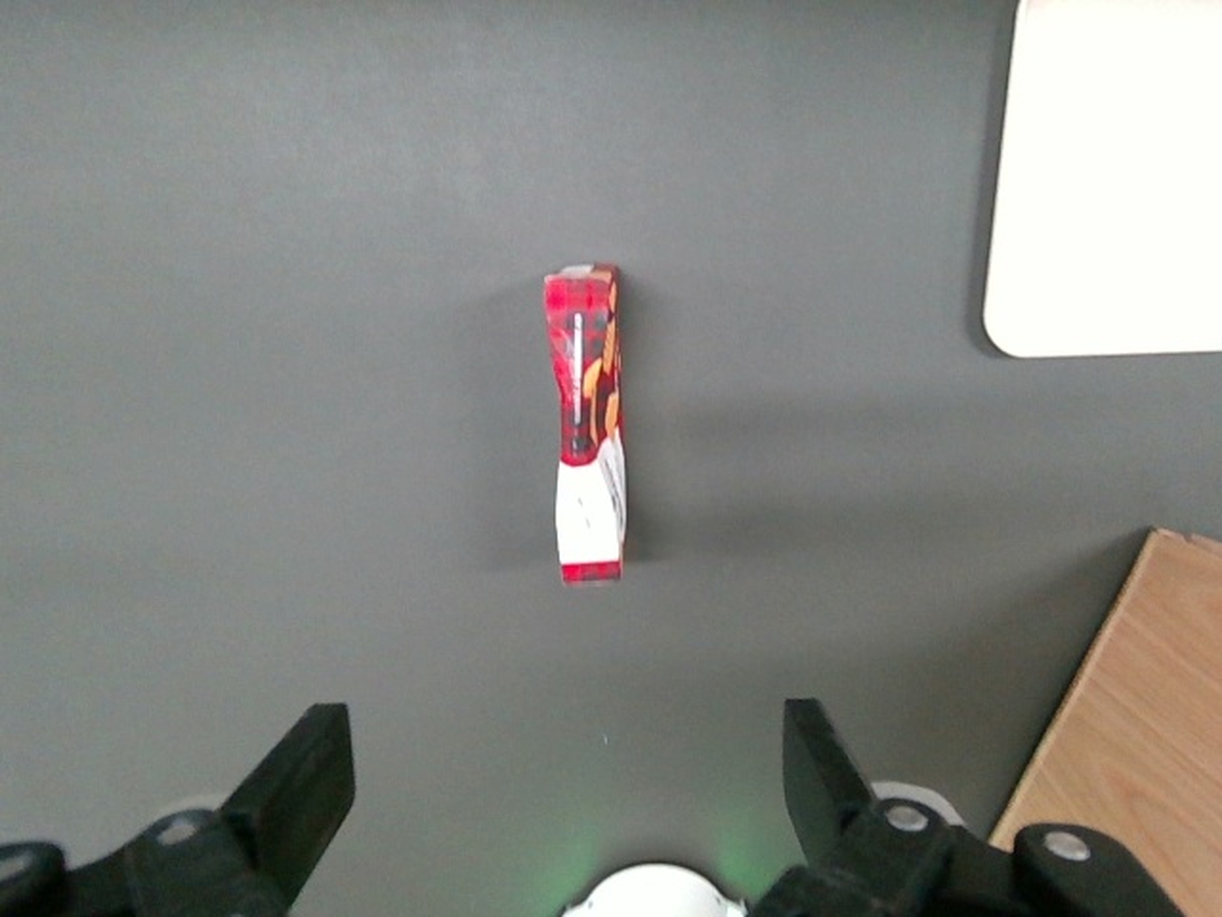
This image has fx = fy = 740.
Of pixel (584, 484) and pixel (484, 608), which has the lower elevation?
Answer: pixel (484, 608)
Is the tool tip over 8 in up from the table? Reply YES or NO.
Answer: YES
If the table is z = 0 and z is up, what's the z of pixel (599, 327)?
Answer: 3.3 in
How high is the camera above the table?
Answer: 22.4 in
